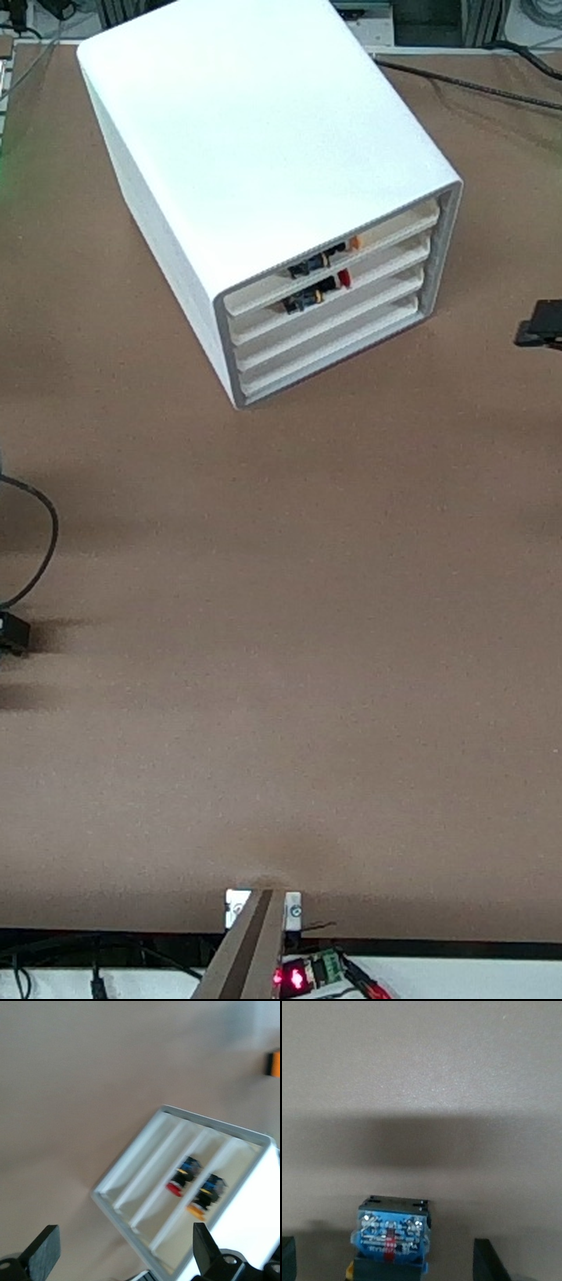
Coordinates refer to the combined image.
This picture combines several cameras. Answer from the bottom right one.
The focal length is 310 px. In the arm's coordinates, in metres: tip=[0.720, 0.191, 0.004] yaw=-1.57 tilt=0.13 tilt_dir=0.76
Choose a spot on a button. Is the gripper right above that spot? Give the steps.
Button: pixel (389, 1242)
Where the gripper would land: (387, 1246)
Gap right in the picture ≈ 0.003 m
Gap up in the picture ≈ 0.010 m
Picture right, in the arm's axes = (cos(yaw), sin(yaw)) = (cos(-1.57), sin(-1.57)) = (0.001, -1.000)
Picture up, in the arm's axes = (-sin(yaw), cos(yaw)) = (1.000, 0.001)
Move = gap right × picture right + gap up × picture up = 0.003 × (0.001, -1.000) + 0.010 × (1.000, 0.001) = (0.010, -0.003) m
New position = tip + move = (0.720, 0.191) + (0.010, -0.003) = (0.730, 0.188) m
Distance to move = √(0.010² + (-0.003)²) = 0.010 m
Lined up (within 0.02 m)? 0.010 < 0.02, so yes
